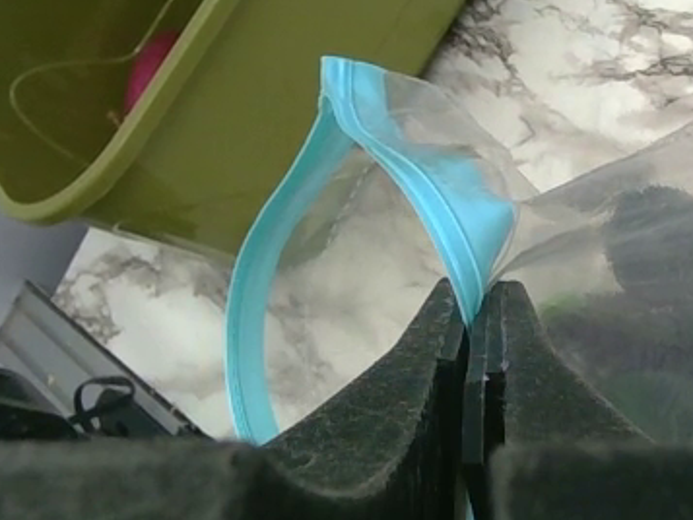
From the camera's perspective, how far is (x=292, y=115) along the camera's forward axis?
18.74 inches

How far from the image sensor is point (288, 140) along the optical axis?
482 mm

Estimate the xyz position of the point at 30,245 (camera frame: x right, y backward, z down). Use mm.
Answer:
(-269, -801, -15)

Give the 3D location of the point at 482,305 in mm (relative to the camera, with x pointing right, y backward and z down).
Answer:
(21, -129, 7)

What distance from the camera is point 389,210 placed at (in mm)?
527

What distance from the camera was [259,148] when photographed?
0.473 meters

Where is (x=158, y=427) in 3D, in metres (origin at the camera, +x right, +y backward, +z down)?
(-0.120, -0.604, 0.110)

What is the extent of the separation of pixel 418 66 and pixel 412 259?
0.399 ft

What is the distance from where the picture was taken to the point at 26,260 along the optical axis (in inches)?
31.72

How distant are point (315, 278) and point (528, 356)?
451 millimetres

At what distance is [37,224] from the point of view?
17.82 inches

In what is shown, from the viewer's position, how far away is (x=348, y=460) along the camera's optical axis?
77 mm

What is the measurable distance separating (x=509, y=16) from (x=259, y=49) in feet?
0.542

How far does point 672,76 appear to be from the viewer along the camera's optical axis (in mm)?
413

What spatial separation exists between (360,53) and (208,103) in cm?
9.5

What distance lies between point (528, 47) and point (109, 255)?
0.402m

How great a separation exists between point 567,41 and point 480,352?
0.402 meters

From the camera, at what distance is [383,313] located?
1.653 feet
